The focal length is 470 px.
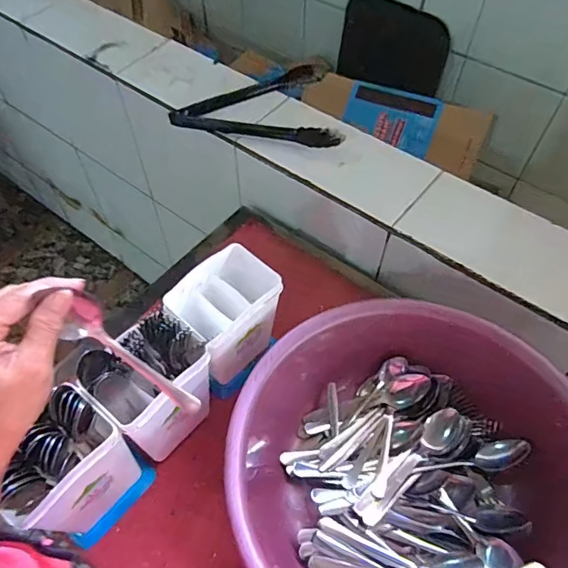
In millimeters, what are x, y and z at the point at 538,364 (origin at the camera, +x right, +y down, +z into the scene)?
(291, 94, 546)

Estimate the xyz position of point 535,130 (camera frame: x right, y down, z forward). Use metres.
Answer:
(0.765, -0.461, 1.524)

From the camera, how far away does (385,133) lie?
1.451 metres

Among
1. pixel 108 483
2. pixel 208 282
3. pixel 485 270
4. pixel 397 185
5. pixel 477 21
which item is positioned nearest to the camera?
pixel 108 483

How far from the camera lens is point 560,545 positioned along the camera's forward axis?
1.530 ft

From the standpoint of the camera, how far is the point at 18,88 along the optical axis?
59.11 inches

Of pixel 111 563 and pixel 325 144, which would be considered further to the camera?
pixel 325 144

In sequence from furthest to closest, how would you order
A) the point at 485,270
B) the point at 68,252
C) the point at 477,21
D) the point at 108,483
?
the point at 68,252
the point at 477,21
the point at 485,270
the point at 108,483

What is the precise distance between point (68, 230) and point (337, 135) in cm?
135.6

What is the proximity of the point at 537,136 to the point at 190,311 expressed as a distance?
1389 millimetres

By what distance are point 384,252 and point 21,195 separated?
1562 millimetres

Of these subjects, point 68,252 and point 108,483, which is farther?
point 68,252

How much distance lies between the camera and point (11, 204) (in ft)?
5.843

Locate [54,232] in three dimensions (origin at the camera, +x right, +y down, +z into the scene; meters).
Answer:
(-0.862, -0.189, 1.779)

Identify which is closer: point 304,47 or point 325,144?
point 325,144

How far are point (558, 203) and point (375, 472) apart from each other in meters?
1.363

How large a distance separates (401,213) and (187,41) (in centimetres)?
175.8

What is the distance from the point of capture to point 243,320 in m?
0.543

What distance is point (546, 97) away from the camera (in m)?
1.466

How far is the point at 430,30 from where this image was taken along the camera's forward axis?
152.4 centimetres

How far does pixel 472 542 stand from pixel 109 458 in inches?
16.15

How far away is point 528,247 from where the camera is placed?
2.178 feet

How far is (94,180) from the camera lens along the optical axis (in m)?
1.592
